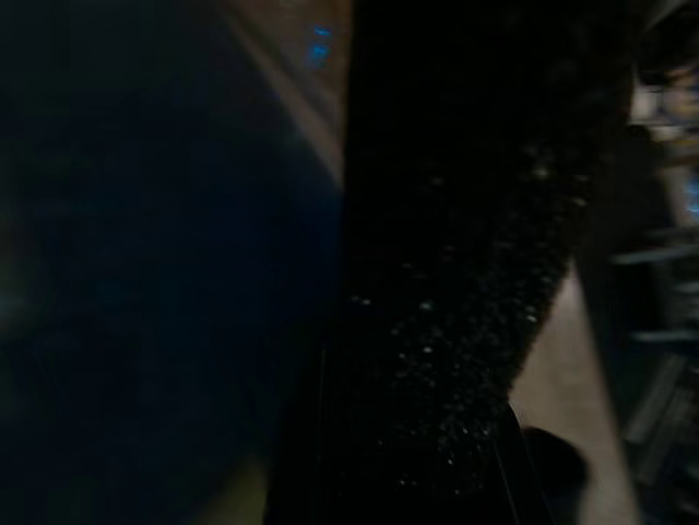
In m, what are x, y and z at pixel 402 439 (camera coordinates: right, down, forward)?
(0.007, 0.024, 0.059)

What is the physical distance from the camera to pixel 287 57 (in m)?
0.17

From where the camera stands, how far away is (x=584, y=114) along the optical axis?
0.145 ft

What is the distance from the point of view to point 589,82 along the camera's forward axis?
0.04 m

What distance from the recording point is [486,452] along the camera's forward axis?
0.06 m

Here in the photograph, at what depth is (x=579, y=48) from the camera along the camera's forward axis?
4.2cm

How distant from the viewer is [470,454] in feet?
0.20

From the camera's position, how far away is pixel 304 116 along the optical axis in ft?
0.54

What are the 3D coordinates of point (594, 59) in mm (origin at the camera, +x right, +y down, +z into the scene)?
(24, -19, 43)

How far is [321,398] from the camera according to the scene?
0.07 m

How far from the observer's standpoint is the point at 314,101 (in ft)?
0.55
